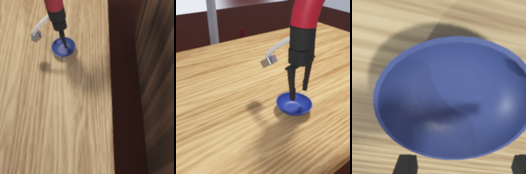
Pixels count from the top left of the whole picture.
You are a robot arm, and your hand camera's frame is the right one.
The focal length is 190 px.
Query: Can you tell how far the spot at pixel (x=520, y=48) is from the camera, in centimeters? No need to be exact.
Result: approximately 13 cm
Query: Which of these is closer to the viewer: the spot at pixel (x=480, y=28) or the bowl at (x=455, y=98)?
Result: the spot at pixel (x=480, y=28)
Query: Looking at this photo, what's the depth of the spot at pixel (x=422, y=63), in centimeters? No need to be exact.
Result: approximately 13 cm
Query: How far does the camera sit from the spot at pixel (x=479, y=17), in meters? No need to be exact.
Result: approximately 0.12 m
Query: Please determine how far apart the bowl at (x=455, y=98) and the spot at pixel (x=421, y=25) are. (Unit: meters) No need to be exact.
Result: approximately 0.06 m
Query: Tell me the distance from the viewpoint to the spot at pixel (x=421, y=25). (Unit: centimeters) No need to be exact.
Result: approximately 12 cm
